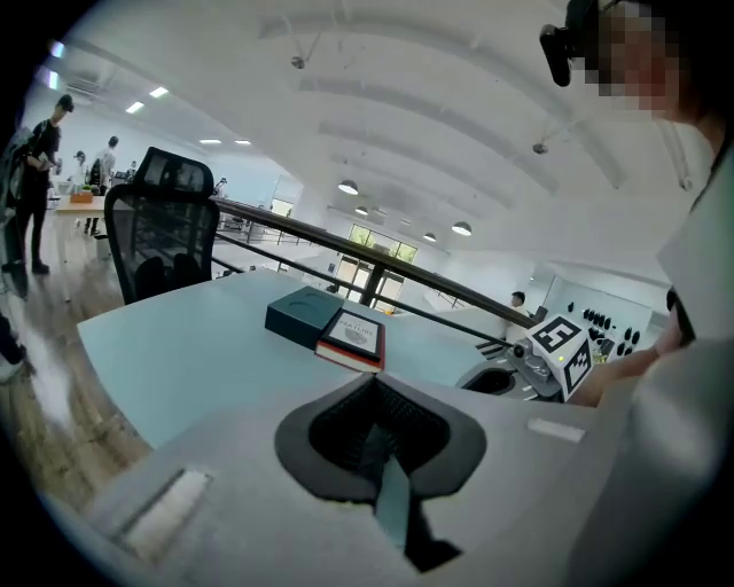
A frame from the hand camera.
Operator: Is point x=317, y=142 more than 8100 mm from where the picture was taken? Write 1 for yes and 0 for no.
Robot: 0
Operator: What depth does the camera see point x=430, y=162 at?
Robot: roughly 361 cm
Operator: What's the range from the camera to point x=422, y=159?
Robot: roughly 365 cm
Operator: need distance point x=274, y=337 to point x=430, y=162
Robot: roughly 493 cm
